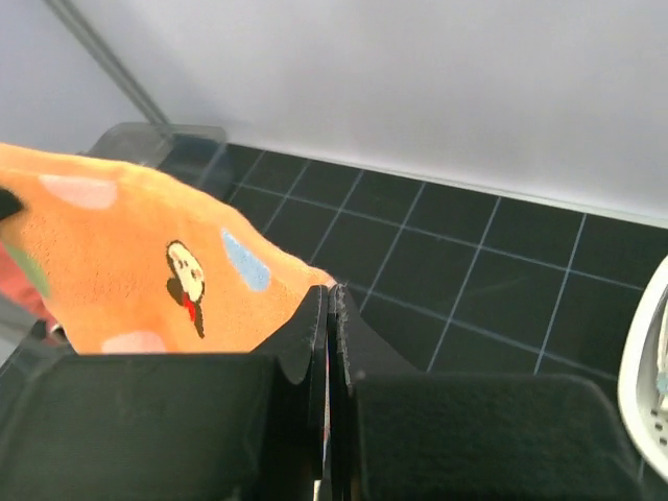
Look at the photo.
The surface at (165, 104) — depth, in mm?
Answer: 817 mm.
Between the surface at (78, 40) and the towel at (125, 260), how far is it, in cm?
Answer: 67.2 cm.
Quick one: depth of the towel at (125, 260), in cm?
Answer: 23.8 cm.
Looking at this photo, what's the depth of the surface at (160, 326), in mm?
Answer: 254 mm.
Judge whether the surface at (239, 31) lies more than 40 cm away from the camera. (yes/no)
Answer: Yes.
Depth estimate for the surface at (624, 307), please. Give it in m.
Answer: 0.439 m.
